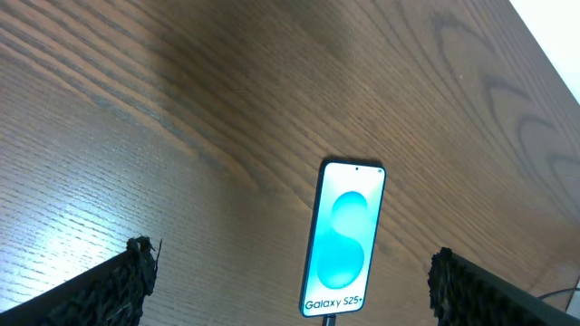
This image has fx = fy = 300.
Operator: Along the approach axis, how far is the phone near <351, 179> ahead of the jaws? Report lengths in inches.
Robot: Roughly 7.2 inches ahead of the tips.
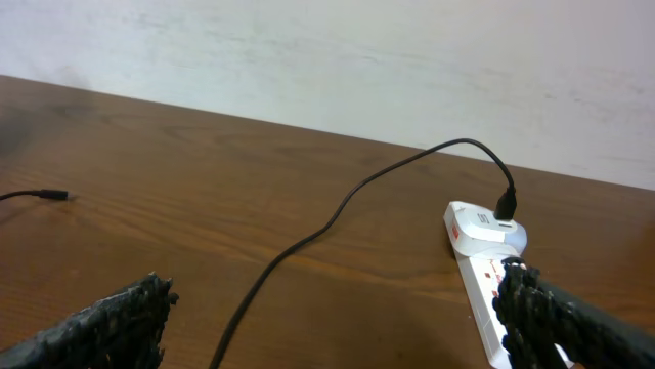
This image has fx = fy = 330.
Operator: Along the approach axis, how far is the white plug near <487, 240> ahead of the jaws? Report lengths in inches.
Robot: Roughly 7.6 inches ahead of the tips.
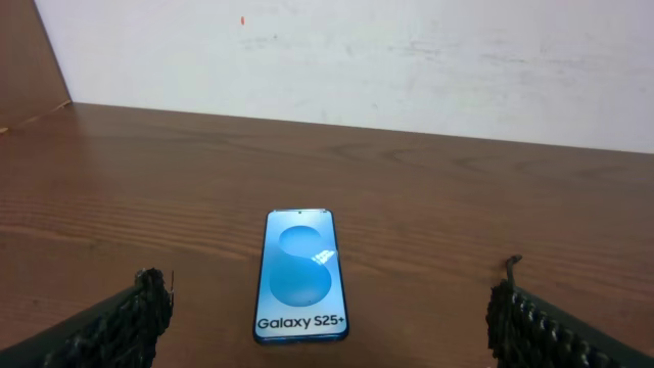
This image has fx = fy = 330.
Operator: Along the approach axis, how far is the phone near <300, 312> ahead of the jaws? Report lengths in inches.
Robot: Roughly 5.0 inches ahead of the tips.
